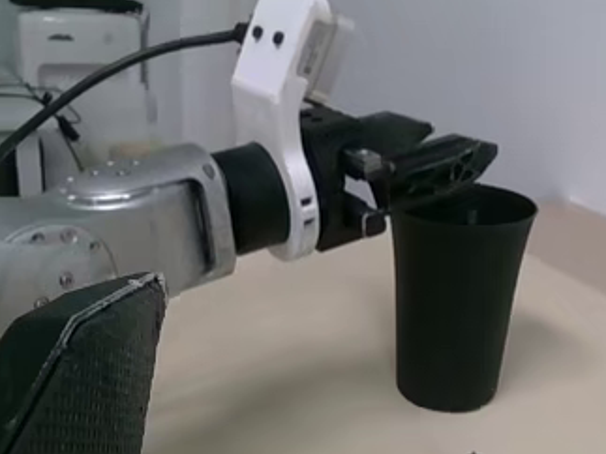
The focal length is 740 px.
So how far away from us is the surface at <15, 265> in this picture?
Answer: ~25.0 cm
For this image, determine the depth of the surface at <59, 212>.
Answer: ~27.1 cm
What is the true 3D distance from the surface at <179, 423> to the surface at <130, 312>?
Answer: ~31.2 cm
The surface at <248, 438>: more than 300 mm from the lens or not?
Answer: yes
